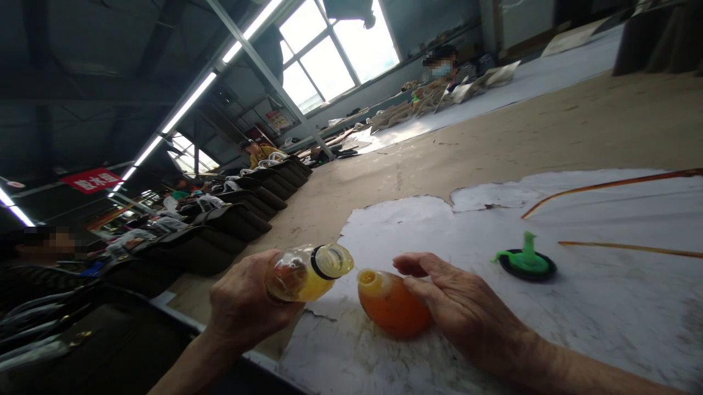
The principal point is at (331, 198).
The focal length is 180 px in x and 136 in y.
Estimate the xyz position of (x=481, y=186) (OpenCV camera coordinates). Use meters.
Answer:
(0.278, -0.029, 0.327)

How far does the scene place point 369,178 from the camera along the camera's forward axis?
2.015 ft

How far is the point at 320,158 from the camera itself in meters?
1.095

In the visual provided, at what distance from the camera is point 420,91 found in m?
1.512

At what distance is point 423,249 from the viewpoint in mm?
265

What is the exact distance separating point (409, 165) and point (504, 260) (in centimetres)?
43.0

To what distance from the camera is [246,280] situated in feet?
0.565

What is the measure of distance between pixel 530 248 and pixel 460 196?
0.621ft

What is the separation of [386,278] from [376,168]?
544 millimetres

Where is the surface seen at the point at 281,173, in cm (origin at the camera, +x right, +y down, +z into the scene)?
(-23.1, -14.8, 80.6)

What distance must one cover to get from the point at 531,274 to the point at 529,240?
61mm

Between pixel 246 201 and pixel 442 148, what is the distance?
708mm

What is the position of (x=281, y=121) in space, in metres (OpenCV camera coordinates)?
(-1.558, -3.119, 5.390)

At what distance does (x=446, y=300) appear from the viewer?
0.136 meters

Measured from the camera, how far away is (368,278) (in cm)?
17.3

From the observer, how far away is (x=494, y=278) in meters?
0.192

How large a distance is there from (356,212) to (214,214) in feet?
1.399

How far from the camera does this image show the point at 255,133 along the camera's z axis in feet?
19.852
